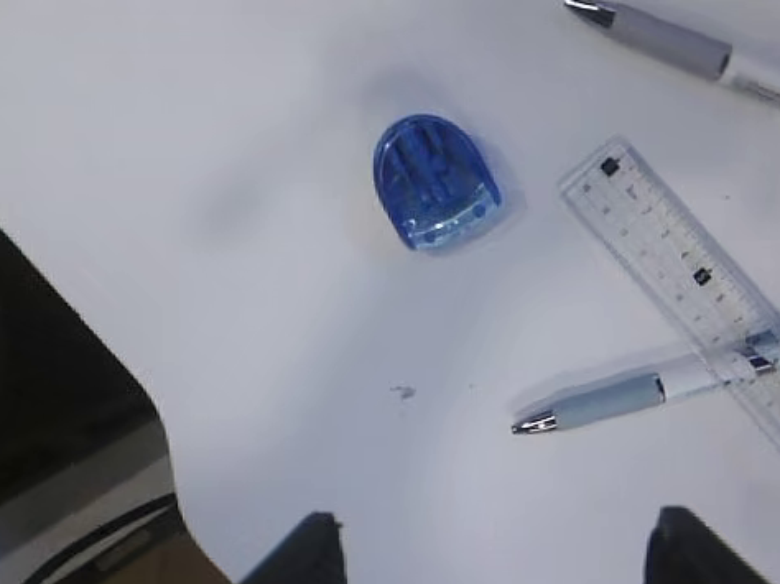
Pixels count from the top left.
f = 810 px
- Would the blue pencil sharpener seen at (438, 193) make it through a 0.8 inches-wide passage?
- No.
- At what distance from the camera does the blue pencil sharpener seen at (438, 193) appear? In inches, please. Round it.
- 10 inches.
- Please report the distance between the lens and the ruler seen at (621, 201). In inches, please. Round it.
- 11 inches.
